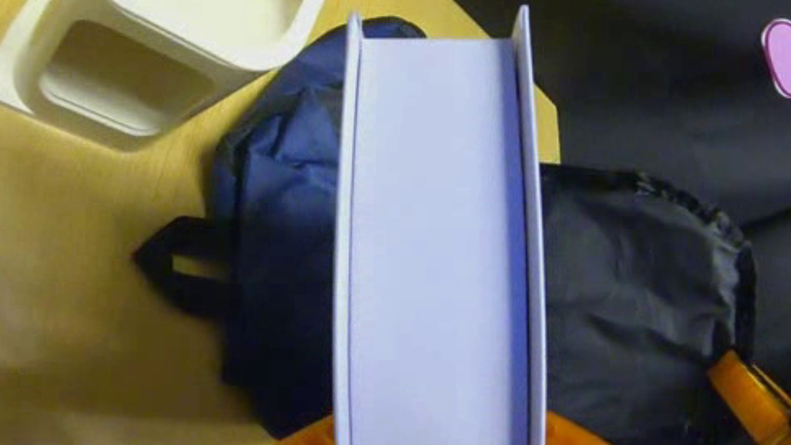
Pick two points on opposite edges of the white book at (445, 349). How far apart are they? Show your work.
Physical span ≈ 4.0 cm
Edge pixels: (336, 349), (544, 349)
Span in the image = 544 − 336 = 208 px
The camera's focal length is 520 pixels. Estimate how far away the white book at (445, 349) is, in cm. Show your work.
Distance from the camera = focal length × physical span ÷ span in the image = 520 × 4.0 ÷ 208 = 10.0 cm
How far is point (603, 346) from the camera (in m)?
0.315
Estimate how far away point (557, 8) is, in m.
0.599
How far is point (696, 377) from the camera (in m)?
0.305
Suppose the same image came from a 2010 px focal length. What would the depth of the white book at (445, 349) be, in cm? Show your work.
Distance from the camera = focal length × physical span ÷ span in the image = 2010 × 4.0 ÷ 208 = 38.7 cm
